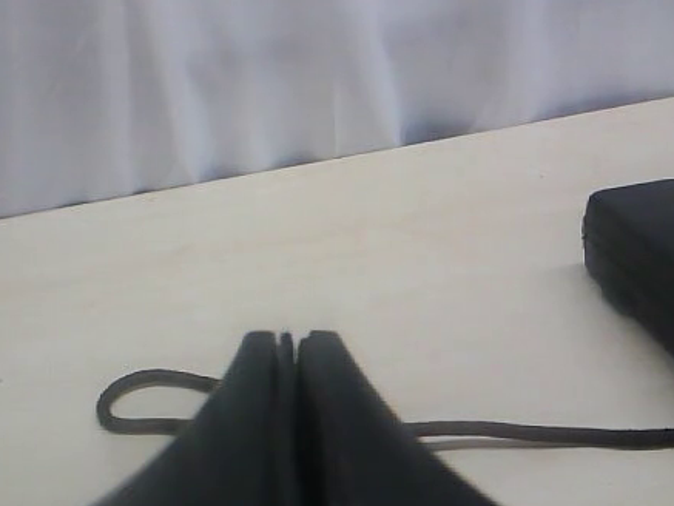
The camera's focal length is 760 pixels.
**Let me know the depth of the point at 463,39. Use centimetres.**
I'd say 68.6 centimetres.

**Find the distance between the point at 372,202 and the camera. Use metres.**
0.630 metres from the camera.

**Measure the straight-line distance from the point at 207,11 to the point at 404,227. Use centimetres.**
Roughly 23.7 centimetres.

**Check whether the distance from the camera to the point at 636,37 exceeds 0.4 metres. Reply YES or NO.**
YES

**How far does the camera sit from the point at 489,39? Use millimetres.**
Around 692 millimetres.

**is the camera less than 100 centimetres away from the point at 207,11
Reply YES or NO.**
YES

